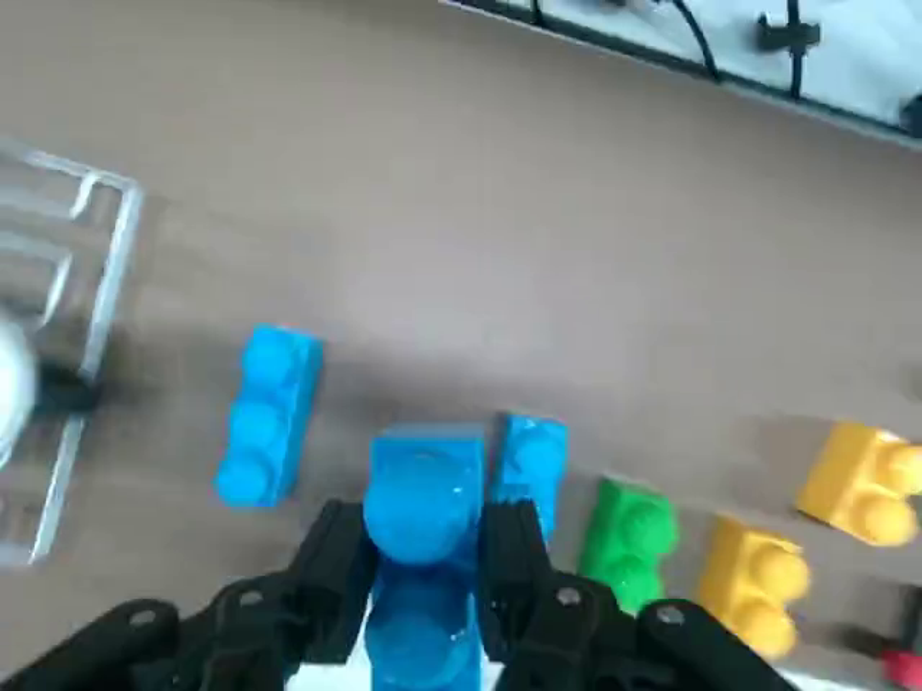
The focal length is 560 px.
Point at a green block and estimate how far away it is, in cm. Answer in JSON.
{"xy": [631, 533], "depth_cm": 29.8}
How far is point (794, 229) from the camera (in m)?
0.356
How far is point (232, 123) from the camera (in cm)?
33.6
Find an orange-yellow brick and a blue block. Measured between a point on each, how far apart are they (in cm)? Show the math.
Orange-yellow brick: at (866, 474), depth ≈ 31.8 cm
Blue block: at (283, 360), depth ≈ 28.3 cm
Gap in the image plane ≈ 33.1 cm
Depth gap = 31.8 − 28.3 = 3.5 cm
Total distance = √(gap in the image plane² + depth gap²) = √(33.1² + 3.5²) = 33.3 cm
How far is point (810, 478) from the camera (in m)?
0.354
